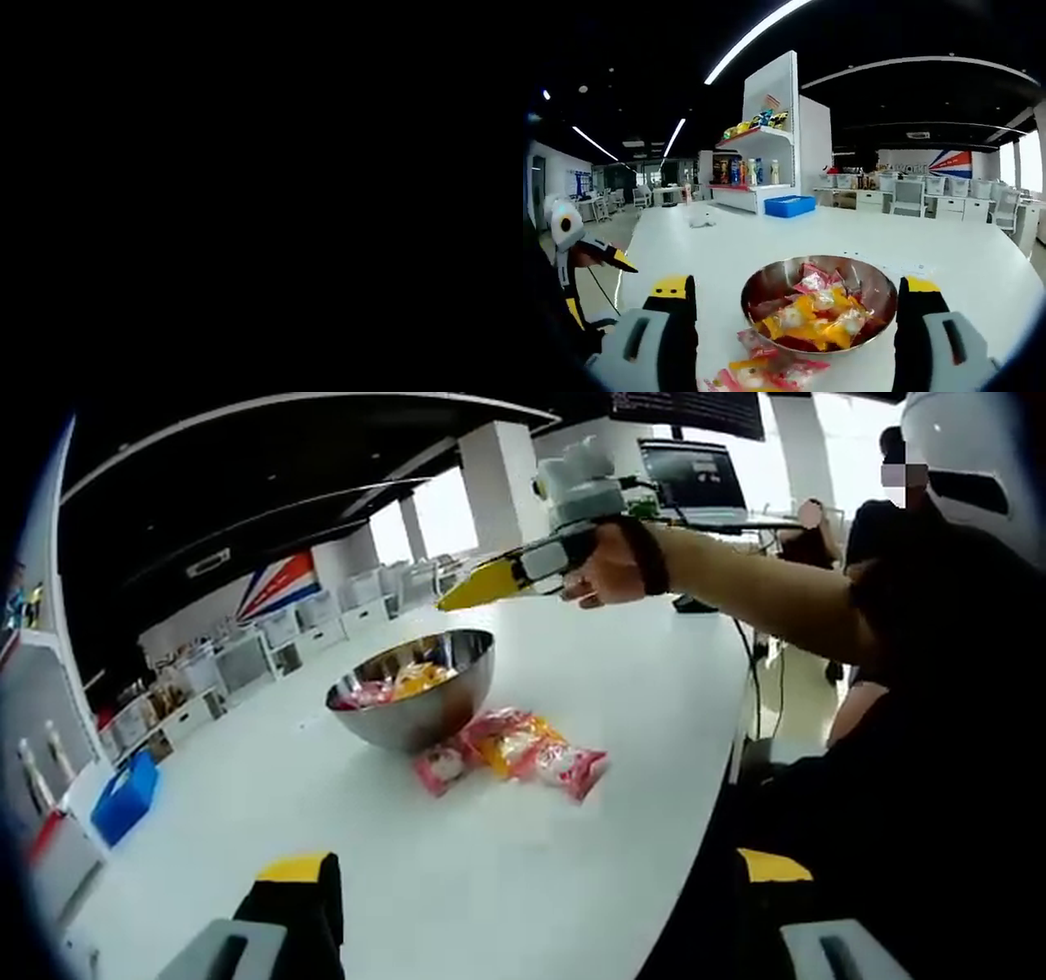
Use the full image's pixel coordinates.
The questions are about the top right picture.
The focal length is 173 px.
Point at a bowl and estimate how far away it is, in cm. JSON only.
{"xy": [819, 304], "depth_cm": 18.9}
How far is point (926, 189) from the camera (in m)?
1.655
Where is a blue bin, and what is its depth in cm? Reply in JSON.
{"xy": [791, 206], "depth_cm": 93.6}
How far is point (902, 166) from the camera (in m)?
7.018
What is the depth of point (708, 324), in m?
0.201
